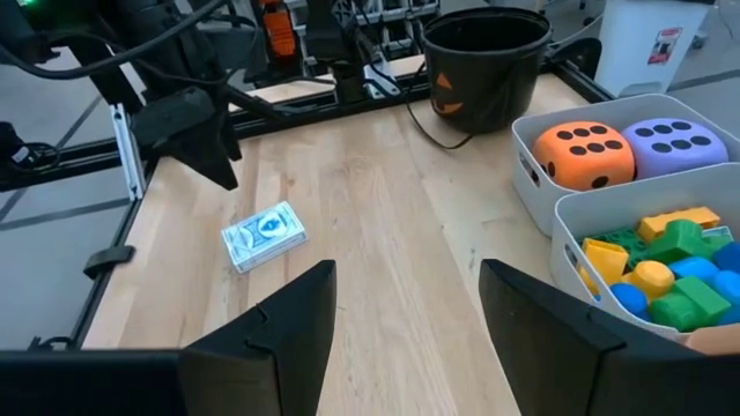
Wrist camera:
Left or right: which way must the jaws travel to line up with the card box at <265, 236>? From what I can see, left.
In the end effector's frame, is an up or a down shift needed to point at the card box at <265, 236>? Shift down.
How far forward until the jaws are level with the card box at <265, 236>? Around 31.9 cm to go.
